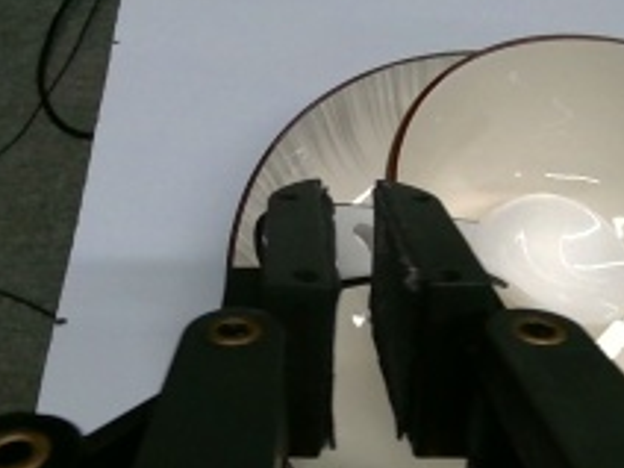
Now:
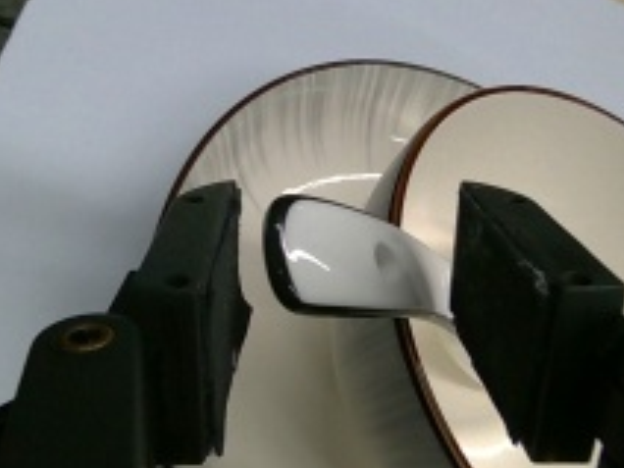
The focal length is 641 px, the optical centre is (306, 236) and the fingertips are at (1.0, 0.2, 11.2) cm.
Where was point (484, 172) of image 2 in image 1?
[481, 140]
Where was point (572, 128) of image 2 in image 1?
[557, 65]
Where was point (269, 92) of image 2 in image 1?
[295, 127]
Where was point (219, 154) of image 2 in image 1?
[264, 189]
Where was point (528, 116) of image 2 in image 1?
[502, 73]
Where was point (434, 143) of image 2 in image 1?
[415, 131]
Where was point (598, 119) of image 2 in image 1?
[581, 46]
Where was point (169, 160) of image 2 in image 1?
[230, 209]
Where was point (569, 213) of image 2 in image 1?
[590, 144]
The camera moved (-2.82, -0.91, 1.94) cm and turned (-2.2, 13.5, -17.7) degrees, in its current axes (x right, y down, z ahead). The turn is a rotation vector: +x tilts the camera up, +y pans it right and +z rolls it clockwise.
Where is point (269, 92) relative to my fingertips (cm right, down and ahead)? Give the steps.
In image 1: (295, 127)
Lens distortion: small
Corrected for the turn = (295, 127) rotated by (2.2, -13.5, 17.7) degrees = (182, 77)
Disparity in x = 182 - 269 = -87 px
Pixels from centre = 182 - 306 = -124 px
Depth = (focal length * move right - pixels from centre * move ahead) / disparity = (641 * (-2.82) - (-124) * 1.94) / (-87) = (-1807.62 - (-240.56)) / (-87) = -1567.06 / (-87) = 18.0 cm
Right of the camera = (x - centre x) * depth / focal length = (269 - 306) * 18.0 / 641 = -1.0 cm
Down from the camera = (y - centre y) * depth / focal length = (92 - 236) * 18.0 / 641 = -4.0 cm
Offset = (right, down, depth) - fingertips = (-1.0, -4.0, 18.0) - (1.0, 0.2, 11.2) = (-2.0, -4.2, 6.8) cm
Between the fingers? no
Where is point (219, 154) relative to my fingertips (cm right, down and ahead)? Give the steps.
In image 1: (264, 189)
Lens distortion: small
Corrected for the turn = (264, 189) rotated by (2.2, -13.5, 17.7) degrees = (130, 127)
Disparity in x = 130 - 219 = -89 px
Pixels from centre = 130 - 306 = -176 px
Depth = (focal length * move right - pixels from centre * move ahead) / disparity = (641 * (-2.82) - (-176) * 1.94) / (-89) = (-1807.62 - (-341.44)) / (-89) = -1466.18 / (-89) = 16.5 cm
Right of the camera = (x - centre x) * depth / focal length = (219 - 306) * 16.5 / 641 = -2.2 cm
Down from the camera = (y - centre y) * depth / focal length = (154 - 236) * 16.5 / 641 = -2.1 cm
Offset = (right, down, depth) - fingertips = (-2.2, -2.1, 16.5) - (1.0, 0.2, 11.2) = (-3.2, -2.3, 5.3) cm
Between the fingers? no
